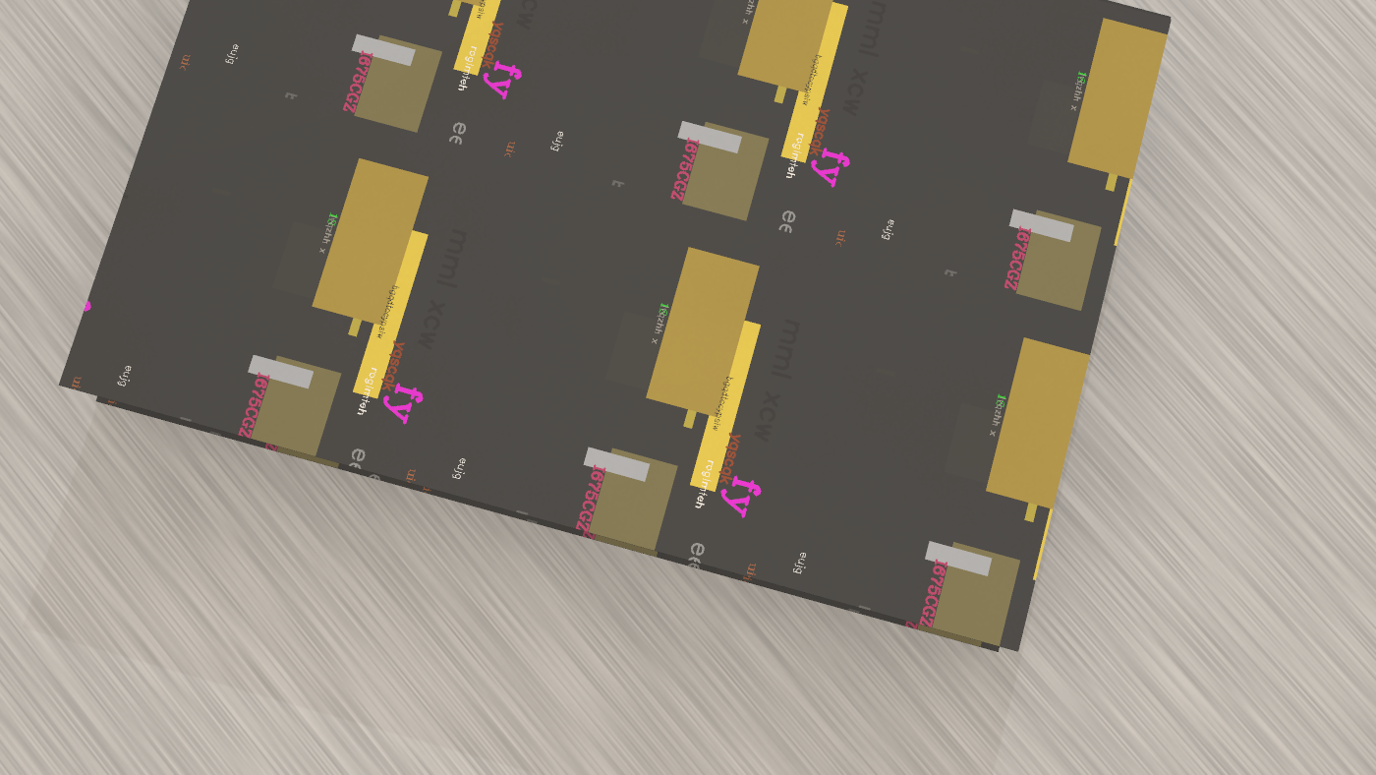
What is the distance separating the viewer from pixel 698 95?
338 millimetres

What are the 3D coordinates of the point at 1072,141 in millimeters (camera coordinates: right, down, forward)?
(77, -49, 336)

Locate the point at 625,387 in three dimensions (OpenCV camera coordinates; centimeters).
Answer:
(-1.2, 0.0, 32.8)

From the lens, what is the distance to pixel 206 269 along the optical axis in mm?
332

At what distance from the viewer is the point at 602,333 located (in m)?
0.33

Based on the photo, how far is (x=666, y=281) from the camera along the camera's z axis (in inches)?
13.06

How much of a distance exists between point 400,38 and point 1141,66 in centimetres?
15.0

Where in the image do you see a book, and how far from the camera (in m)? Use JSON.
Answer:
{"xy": [649, 269], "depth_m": 0.332}

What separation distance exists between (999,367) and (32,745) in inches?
8.20

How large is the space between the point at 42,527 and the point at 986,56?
21.6 centimetres

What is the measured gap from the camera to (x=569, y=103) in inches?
13.28

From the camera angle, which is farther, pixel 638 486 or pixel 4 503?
pixel 4 503

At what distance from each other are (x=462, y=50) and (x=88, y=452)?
0.374 ft

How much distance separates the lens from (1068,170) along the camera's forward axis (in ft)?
1.10

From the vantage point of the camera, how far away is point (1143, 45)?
1.114 ft

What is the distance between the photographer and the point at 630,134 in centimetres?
33.6
